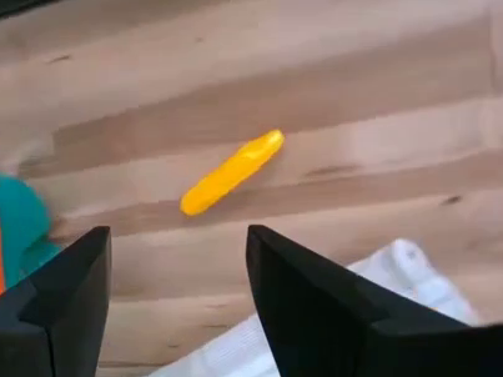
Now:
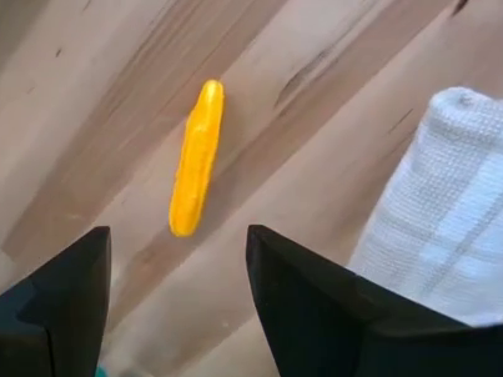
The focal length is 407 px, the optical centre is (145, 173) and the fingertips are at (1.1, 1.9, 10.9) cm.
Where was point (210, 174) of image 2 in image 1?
[233, 188]
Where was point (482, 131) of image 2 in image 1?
[410, 277]
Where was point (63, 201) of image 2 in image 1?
[123, 133]
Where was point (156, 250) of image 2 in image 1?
[157, 210]
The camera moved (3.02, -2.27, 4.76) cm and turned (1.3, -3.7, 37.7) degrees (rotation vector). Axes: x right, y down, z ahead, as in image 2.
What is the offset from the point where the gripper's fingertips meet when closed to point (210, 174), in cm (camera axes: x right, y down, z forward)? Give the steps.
In image 1: (233, 188)
Lens distortion: small
With the camera's turn undone = (233, 188) rotated by (-1.3, 3.7, -37.7) degrees = (253, 131)
Shift in x = 253 - 210 = 43 px
Pixels from centre = 253 - 145 = 108 px
Depth = (focal length * move right - pixels from centre * move ahead) / shift = (407 * 3.02 - 108 * 4.76) / 43 = (1229.14 - 514.08) / 43 = 715.06 / 43 = 16.6 cm
Right of the camera = (x - centre x) * depth / focal length = (210 - 145) * 16.6 / 407 = 2.7 cm
Down from the camera = (y - centre y) * depth / focal length = (174 - 173) * 16.6 / 407 = 0.0 cm
From the fingertips = (right, down, depth) - fingertips = (2.7, 0.0, 16.6) - (1.1, 1.9, 10.9) = (1.6, -1.9, 5.7) cm
If I closed now, would that point be between the fingertips? no
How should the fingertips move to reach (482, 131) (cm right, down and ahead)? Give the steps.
In image 1: (410, 277)
Lens distortion: small
With the camera's turn undone = (410, 277) rotated by (-1.3, 3.7, -37.7) degrees = (460, 89)
Shift in y = 89 - 131 = -42 px
Pixels from centre = 89 - 173 = -84 px
Depth = (focal length * move down - pixels from centre * move ahead) / shift = (407 * (-2.27) - (-84) * 4.76) / (-42) = (-923.89 - (-399.84)) / (-42) = -524.05 / (-42) = 12.5 cm
Right of the camera: about 10.5 cm
Down from the camera: about -1.3 cm
From the fingertips = (right, down, depth) - fingertips = (10.5, -1.3, 12.5) - (1.1, 1.9, 10.9) = (9.4, -3.2, 1.6) cm
If I closed now, would that point be between the fingertips? no
